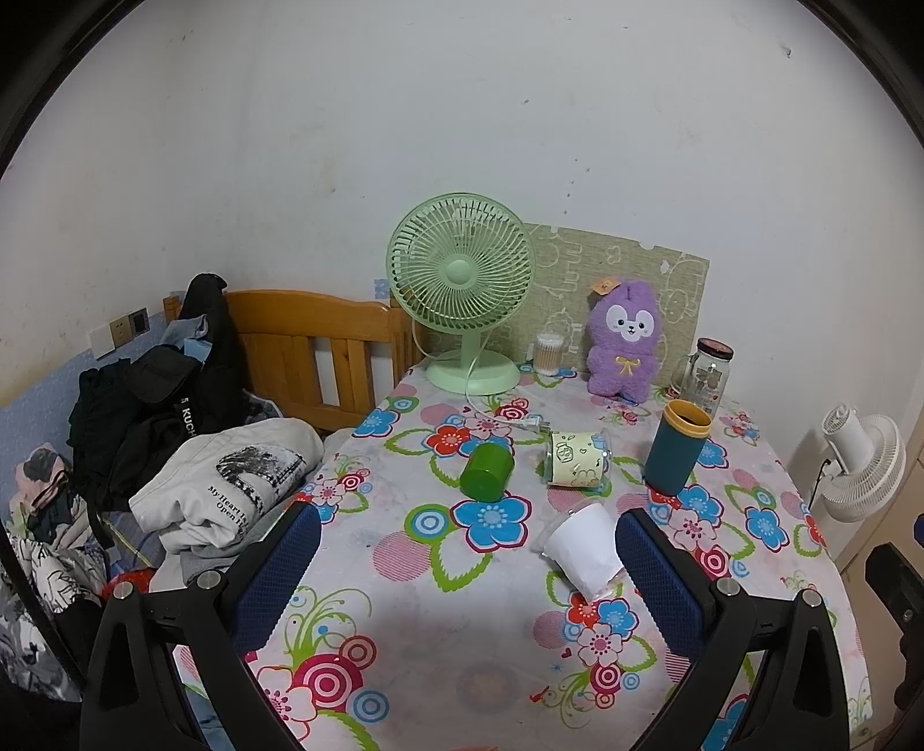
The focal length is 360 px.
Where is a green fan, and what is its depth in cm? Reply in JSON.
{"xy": [460, 254], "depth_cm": 45.8}
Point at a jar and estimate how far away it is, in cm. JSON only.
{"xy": [710, 363], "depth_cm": 50.6}
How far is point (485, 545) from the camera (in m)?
0.334
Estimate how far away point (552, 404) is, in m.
0.587
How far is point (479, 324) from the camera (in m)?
0.533
